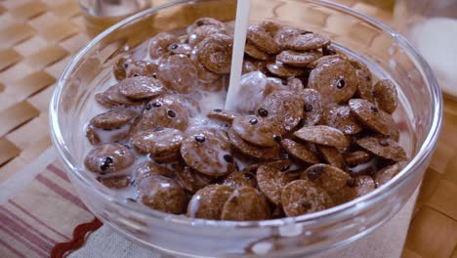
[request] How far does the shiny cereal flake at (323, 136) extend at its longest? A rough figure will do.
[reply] 2 centimetres
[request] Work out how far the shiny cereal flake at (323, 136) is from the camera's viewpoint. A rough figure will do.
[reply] 28 centimetres
